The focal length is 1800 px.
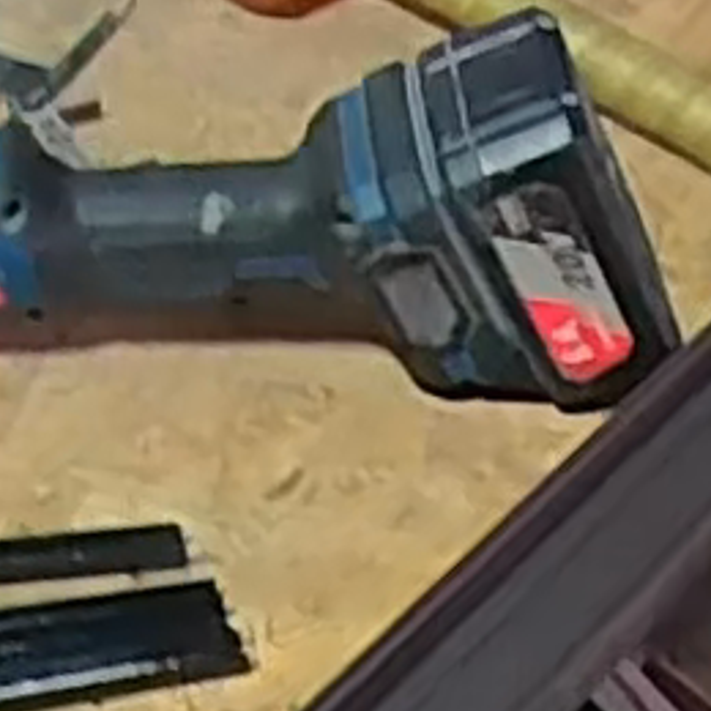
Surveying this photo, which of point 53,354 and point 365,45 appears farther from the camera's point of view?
point 365,45

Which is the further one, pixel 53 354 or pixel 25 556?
pixel 53 354

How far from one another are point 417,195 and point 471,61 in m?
0.051

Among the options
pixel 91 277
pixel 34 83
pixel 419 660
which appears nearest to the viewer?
pixel 419 660

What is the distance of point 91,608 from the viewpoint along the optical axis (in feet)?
1.683

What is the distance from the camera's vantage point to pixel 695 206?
702 mm

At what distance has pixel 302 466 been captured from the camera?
57.4 centimetres

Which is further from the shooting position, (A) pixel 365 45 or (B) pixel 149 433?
(A) pixel 365 45

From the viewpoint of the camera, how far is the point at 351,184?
1.792 ft

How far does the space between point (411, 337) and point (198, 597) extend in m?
0.112

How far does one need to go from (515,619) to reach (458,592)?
24 mm

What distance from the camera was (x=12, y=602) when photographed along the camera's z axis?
1.680ft

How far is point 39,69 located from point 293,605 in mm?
283

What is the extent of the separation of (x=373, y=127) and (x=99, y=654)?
0.182 m

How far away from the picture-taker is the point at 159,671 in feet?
1.650

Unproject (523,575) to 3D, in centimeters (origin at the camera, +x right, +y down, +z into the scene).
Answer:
(4.9, 6.4, 53.0)

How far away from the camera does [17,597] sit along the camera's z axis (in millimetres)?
514

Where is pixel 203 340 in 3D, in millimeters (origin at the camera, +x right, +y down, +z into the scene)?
(-52, -5, 614)

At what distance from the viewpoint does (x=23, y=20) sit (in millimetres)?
735

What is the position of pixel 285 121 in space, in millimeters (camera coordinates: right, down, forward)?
(-28, -93, 714)

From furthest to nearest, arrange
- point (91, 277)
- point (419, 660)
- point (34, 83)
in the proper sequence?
point (34, 83)
point (91, 277)
point (419, 660)

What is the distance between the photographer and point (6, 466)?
0.556 m

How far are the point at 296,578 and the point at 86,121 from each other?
0.234 metres
